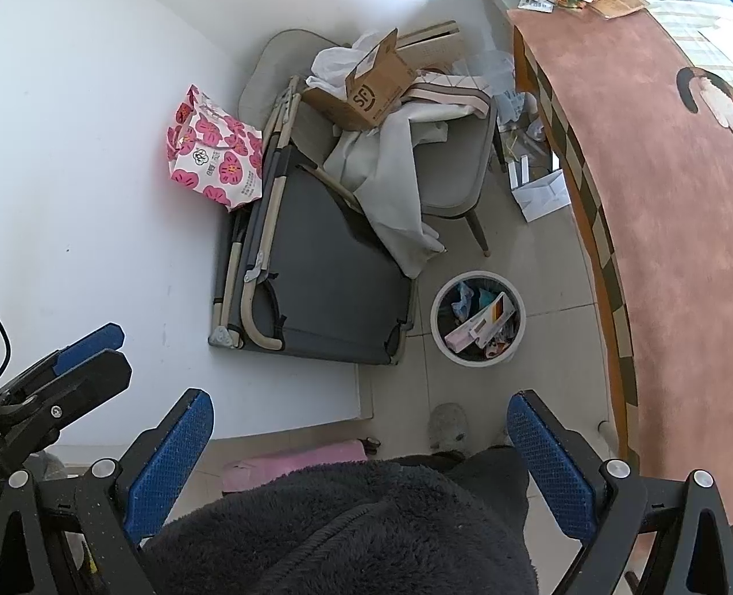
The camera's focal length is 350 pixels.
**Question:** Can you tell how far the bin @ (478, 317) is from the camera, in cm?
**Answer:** Looks like 88.1 centimeters.

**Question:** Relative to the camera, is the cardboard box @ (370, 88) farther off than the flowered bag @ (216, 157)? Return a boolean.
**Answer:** true

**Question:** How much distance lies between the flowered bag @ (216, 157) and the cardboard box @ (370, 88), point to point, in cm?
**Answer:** The distance is about 36.9 centimeters.

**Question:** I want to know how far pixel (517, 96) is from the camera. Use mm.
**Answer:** It's about 770 millimeters away.

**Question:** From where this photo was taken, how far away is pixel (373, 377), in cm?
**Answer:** I'd say 120.7 centimeters.

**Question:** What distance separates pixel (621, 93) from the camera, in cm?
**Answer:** 36.7 centimeters or so.

